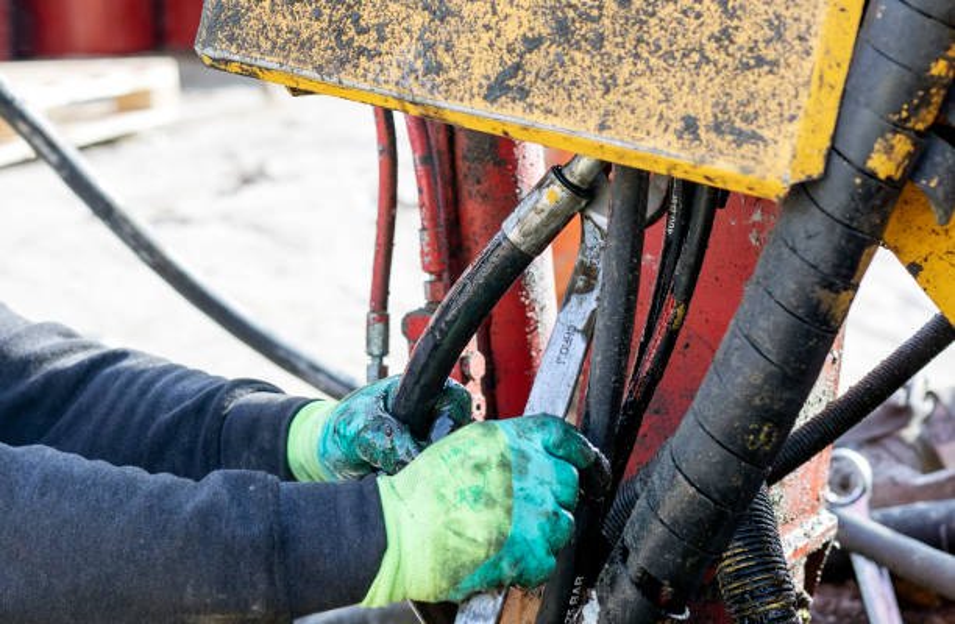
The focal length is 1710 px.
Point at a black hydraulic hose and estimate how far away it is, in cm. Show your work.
Location: (665, 325)
Endpoints: (615, 481), (712, 191)
Apparent size = sqrt((712 - 615)**2 + (481 - 191)**2) = 306 px
Real size ~ 24.0 cm
Depth = focal length * real size / apparent size = 1710 * 24.0 / 306 = 134.1 cm
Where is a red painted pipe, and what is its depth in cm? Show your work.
Location: (381, 245)
Endpoints: (375, 379), (390, 111)
Apparent size = sqrt((390 - 375)**2 + (379 - 111)**2) = 268 px
Real size ~ 27.3 cm
Depth = focal length * real size / apparent size = 1710 * 27.3 / 268 = 174.2 cm
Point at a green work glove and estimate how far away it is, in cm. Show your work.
Location: (481, 512)
Endpoints: (362, 602), (581, 437)
Apparent size = sqrt((581 - 362)**2 + (602 - 437)**2) = 274 px
Real size ~ 20.9 cm
Depth = focal length * real size / apparent size = 1710 * 20.9 / 274 = 130.4 cm
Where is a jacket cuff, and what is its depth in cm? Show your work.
Location: (331, 543)
Endpoints: (319, 610), (342, 482)
Apparent size = sqrt((342 - 319)**2 + (610 - 482)**2) = 130 px
Real size ~ 9.8 cm
Depth = focal length * real size / apparent size = 1710 * 9.8 / 130 = 128.9 cm
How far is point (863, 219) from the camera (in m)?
1.105
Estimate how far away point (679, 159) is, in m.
1.097
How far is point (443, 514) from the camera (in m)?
1.305
